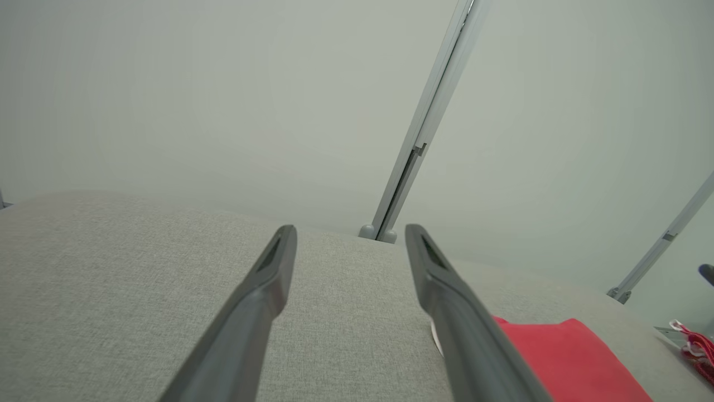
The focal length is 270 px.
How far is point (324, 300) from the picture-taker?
28.1 cm

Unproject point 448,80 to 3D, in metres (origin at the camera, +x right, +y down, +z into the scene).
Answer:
(0.216, -0.312, 0.638)

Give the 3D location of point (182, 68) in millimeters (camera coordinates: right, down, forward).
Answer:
(-366, -304, 562)

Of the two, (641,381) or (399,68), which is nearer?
(641,381)

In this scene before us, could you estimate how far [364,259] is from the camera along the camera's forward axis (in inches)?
15.10

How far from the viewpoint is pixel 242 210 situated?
719 millimetres

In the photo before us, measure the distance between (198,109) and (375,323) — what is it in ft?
1.976

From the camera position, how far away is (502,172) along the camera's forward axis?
2.484 feet

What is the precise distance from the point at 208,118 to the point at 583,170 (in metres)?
1.017

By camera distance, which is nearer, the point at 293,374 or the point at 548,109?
the point at 293,374

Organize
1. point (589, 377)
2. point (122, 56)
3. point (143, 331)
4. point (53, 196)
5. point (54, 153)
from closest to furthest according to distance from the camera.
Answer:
point (143, 331) < point (589, 377) < point (53, 196) < point (122, 56) < point (54, 153)

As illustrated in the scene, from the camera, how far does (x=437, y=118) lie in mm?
673

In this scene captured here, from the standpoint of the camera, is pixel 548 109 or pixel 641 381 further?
pixel 548 109

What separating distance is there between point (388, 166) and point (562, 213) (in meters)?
0.586

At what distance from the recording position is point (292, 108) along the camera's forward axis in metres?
0.624

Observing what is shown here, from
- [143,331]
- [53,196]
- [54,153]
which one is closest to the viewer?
[143,331]

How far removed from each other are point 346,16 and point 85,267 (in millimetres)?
601

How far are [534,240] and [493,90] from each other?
50.4 cm

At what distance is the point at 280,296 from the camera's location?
82 mm

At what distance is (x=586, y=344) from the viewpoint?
269mm

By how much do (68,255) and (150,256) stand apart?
0.066 m

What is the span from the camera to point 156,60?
54.9cm

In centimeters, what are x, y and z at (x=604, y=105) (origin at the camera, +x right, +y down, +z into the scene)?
(66.0, -28.6, 69.9)
